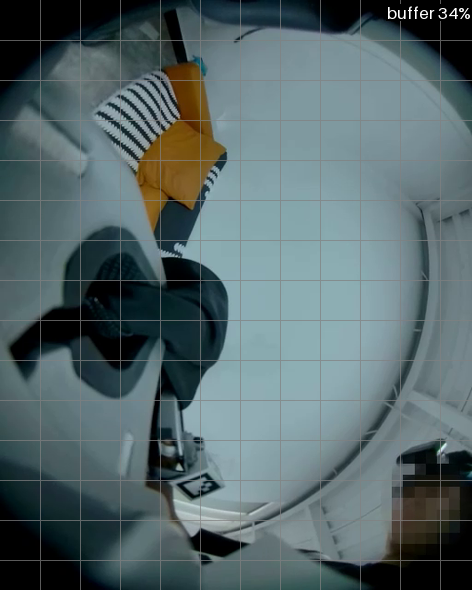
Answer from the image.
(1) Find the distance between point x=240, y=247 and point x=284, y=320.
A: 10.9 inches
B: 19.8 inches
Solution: B
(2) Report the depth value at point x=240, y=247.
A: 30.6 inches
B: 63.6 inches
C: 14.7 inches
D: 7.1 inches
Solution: A
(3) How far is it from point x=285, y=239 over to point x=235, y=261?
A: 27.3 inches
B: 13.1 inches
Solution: B
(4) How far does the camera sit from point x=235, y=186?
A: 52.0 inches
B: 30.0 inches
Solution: B
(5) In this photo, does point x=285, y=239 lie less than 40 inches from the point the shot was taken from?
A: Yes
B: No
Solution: A
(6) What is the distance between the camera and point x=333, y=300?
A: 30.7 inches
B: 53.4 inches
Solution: A
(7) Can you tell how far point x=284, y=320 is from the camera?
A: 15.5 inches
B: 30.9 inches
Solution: B
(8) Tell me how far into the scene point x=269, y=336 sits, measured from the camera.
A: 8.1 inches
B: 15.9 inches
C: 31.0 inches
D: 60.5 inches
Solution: C
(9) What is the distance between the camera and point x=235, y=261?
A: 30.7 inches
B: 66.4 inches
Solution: A
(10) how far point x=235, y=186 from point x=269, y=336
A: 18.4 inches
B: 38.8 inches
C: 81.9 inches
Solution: B
